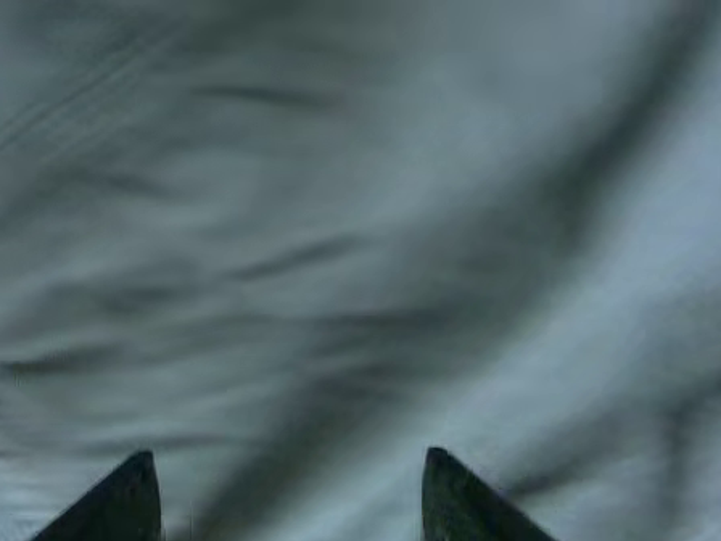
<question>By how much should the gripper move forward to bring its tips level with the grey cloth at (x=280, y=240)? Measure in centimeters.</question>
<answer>Approximately 7.6 centimeters.</answer>
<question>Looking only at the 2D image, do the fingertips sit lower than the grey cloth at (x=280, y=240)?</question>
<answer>Yes.</answer>
